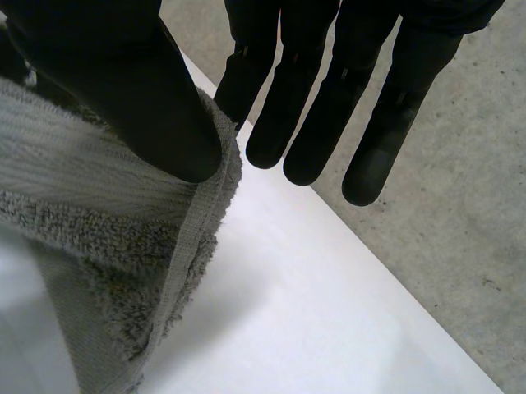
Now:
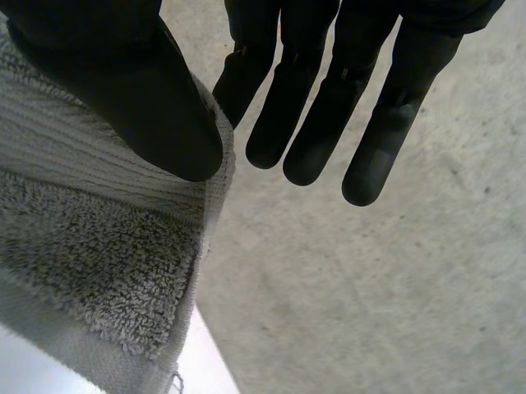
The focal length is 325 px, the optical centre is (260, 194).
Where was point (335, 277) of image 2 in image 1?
out of view
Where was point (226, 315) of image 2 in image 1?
[431, 276]
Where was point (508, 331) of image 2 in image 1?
out of view
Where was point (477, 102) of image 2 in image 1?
out of view
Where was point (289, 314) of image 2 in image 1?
[520, 257]
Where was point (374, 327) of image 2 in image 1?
out of view
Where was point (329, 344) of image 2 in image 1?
out of view
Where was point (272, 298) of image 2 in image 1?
[488, 243]
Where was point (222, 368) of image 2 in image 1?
[446, 337]
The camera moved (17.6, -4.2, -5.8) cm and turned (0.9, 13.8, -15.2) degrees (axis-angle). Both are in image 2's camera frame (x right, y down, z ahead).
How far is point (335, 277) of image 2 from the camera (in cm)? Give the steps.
Match in image 1: out of view, so can't triangulate
Depth ≈ 61.2 cm
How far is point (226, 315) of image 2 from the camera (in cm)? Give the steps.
Match in image 1: (431, 276)
Lens distortion: small
Without the rotation = (431, 276) rotated by (-0.9, -13.8, 15.2) degrees = (317, 304)
Shift in x = 317 - 226 = 91 px
Pixels from centre = 317 - 260 = 57 px
Depth = (focal length · move right - pixels from centre · move ahead) / shift = (325 · 17.6 - 57 · (-5.8)) / 91 = (5720 - (-330.6)) / 91 = 6050.6 / 91 = 66.5 cm
